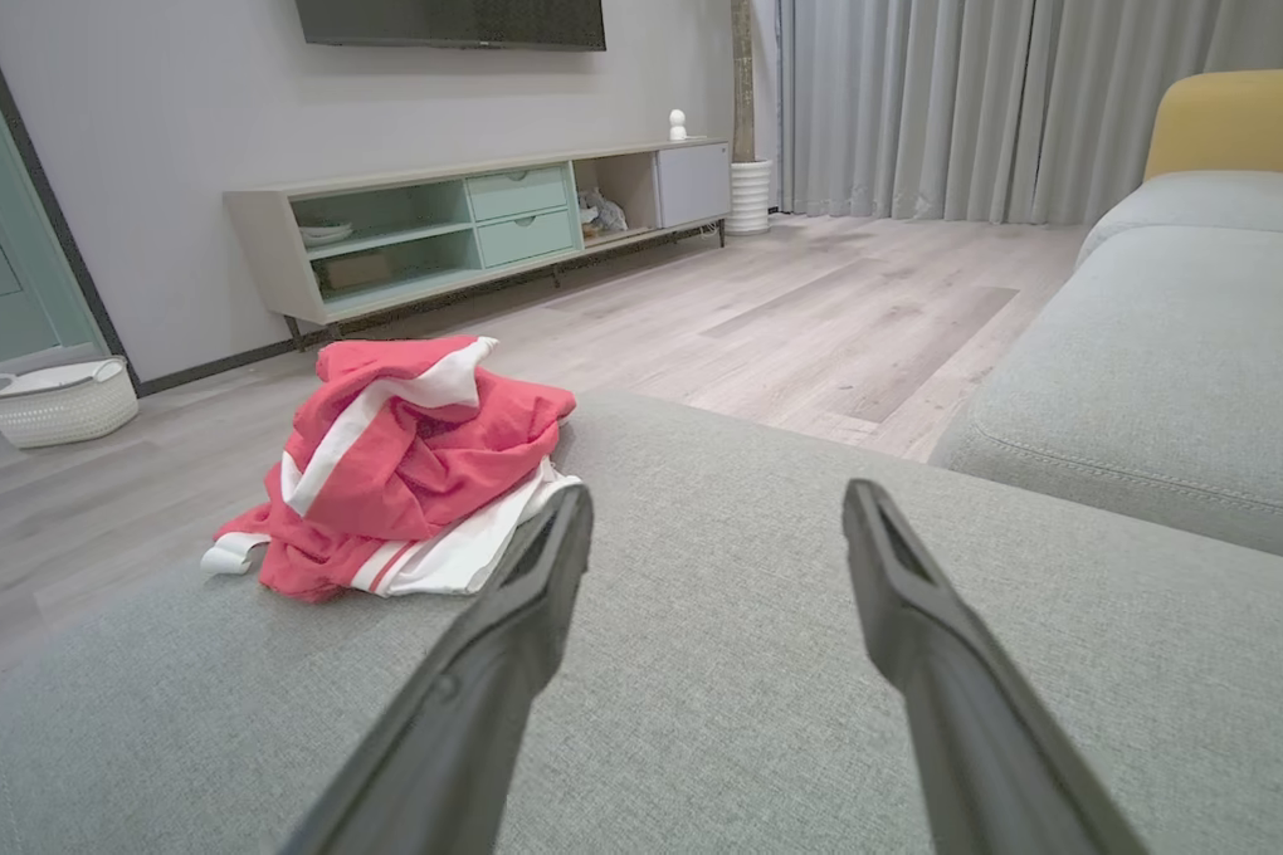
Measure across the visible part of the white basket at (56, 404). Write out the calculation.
Physical size ≈ 19.5 cm
Edge pixels: (52, 367), (62, 443)
Size in pixels = √((62 − 52)² + (443 − 367)²) = 77 px
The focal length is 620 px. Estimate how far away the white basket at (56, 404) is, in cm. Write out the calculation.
Depth = focal length × physical size / size in pixels = 620 × 19.5 / 77 = 157.0 cm
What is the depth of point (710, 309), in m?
2.163
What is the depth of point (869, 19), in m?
3.317
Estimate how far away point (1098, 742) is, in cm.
22.4
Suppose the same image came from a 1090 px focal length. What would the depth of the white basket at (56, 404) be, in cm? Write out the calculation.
Depth = focal length × physical size / size in pixels = 1090 × 19.5 / 77 = 276.0 cm
